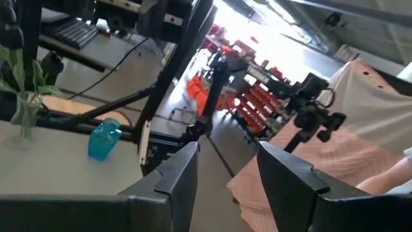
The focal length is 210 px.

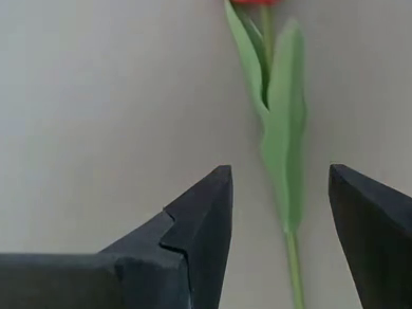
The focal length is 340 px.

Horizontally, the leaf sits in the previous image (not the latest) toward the left.
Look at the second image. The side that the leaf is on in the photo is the right.
